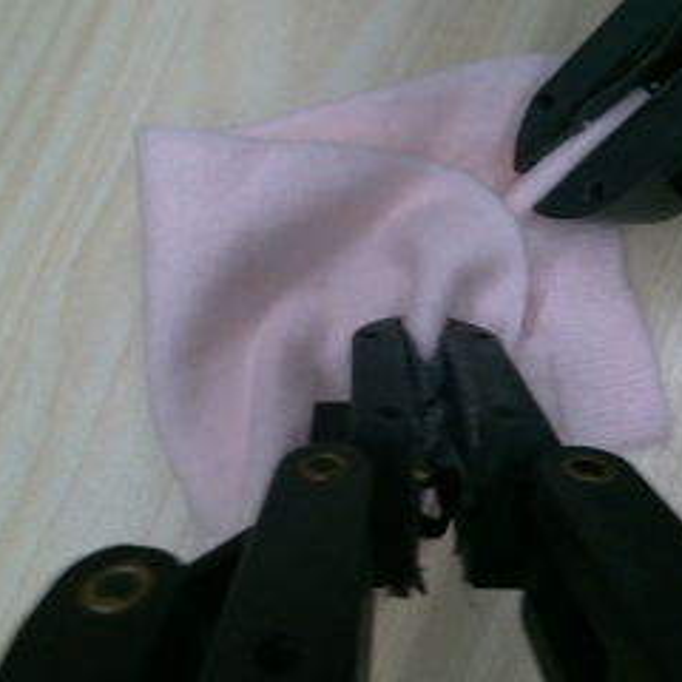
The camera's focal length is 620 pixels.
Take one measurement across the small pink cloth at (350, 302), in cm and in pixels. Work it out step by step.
Actual span: about 8.4 cm
Edge pixels: (149, 342), (620, 249)
Span in the image = sqrt((620 - 149)^2 + (342 - 249)^2) = 480 px
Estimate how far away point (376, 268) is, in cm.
10.1
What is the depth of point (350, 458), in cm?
6.7
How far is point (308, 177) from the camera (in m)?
0.093
